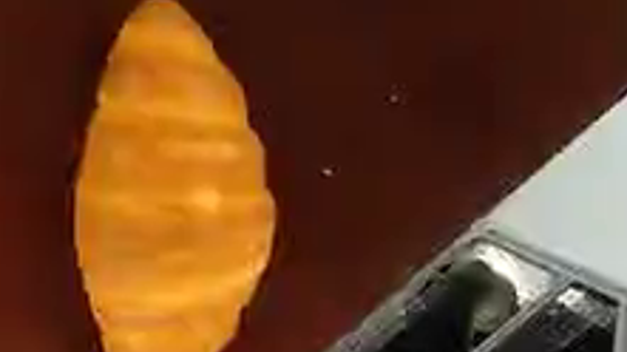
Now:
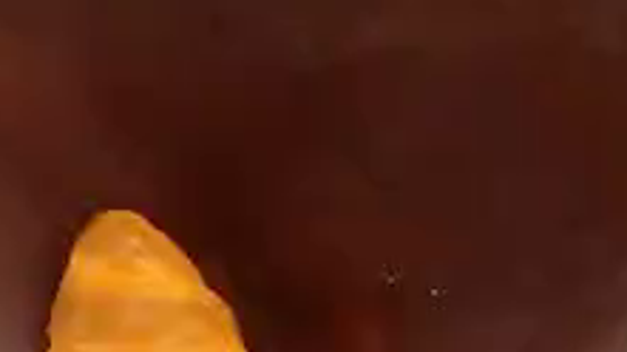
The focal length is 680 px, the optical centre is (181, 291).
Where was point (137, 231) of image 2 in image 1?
[177, 14]
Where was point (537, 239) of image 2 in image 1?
[471, 61]
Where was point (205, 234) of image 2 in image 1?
[221, 33]
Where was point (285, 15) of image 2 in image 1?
out of view
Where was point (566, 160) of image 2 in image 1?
out of view
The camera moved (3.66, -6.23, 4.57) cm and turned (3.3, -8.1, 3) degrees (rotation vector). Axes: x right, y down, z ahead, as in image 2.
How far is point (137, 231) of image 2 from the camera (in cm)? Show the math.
Same point in image 1: (177, 14)
Lens distortion: small
Corrected for the turn = (177, 14) rotated by (-3.3, 8.1, -3) degrees = (259, 55)
Disparity in y = 55 - 231 = -176 px
Pixels from centre = 55 - 291 = -236 px
Depth = (focal length * move down - pixels from centre * move ahead) / disparity = (680 * (-6.23) - (-236) * 4.57) / (-176) = (-4236.4 - (-1078.52)) / (-176) = -3157.88 / (-176) = 17.9 cm
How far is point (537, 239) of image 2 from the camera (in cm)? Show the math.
Same point in image 1: (471, 61)
Lens distortion: small
Corrected for the turn = (471, 61) rotated by (-3.3, 8.1, -3) degrees = (573, 71)
Disparity in y = 71 - 239 = -168 px
Pixels from centre = 71 - 291 = -220 px
Depth = (focal length * move down - pixels from centre * move ahead) / disparity = (680 * (-6.23) - (-220) * 4.57) / (-168) = (-4236.4 - (-1005.4)) / (-168) = -3231 / (-168) = 19.2 cm
